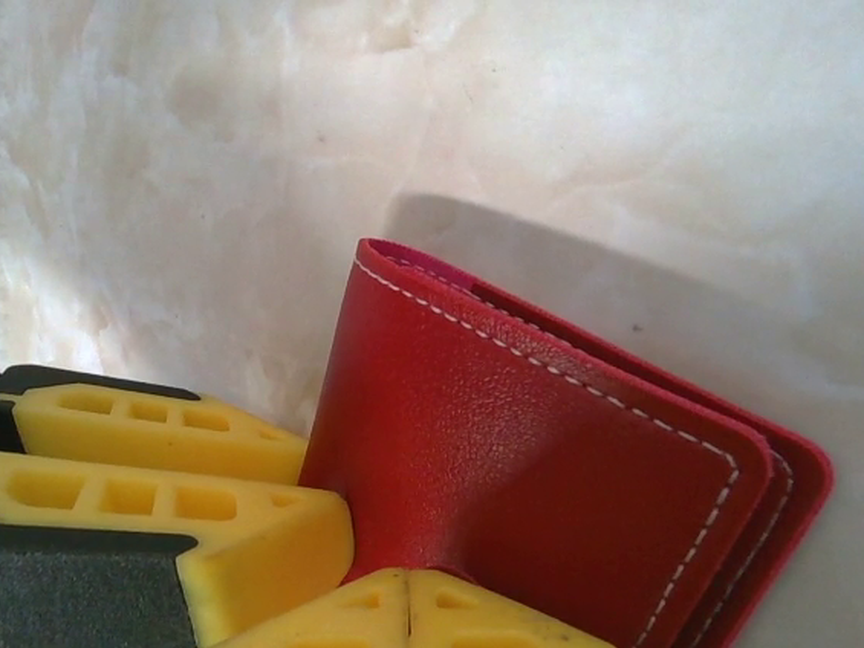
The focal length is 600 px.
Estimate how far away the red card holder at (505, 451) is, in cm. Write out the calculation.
Actual size ≈ 7.7 cm
Opposite edges: (324, 386), (762, 594)
Apparent size = √((762 − 324)² + (594 − 386)²) = 485 px
Distance from the camera = focal length × actual size / apparent size = 600 × 7.7 / 485 = 9.5 cm
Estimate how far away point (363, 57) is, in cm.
11.6
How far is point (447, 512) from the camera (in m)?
0.096
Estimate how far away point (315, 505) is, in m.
0.107
